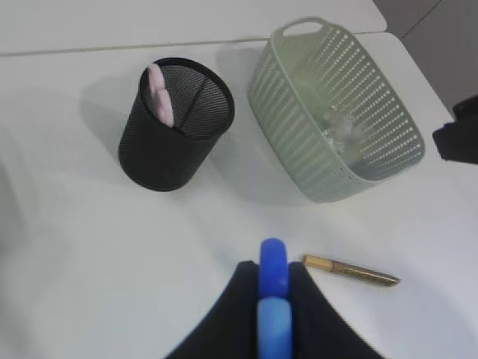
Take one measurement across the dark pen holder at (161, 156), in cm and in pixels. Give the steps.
True size ~ 12.6 cm
Edge pixels: (157, 190), (197, 64)
Size in pixels = sqrt((197 - 157)**2 + (190 - 64)**2) = 132 px
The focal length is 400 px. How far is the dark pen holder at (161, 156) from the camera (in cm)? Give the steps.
Depth = focal length * true size / size in pixels = 400 * 12.6 / 132 = 38.2 cm
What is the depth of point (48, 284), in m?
0.324
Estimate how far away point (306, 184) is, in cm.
46.5
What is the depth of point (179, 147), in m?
0.334
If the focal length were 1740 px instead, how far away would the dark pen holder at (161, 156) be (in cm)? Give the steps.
Depth = focal length * true size / size in pixels = 1740 * 12.6 / 132 = 166.1 cm
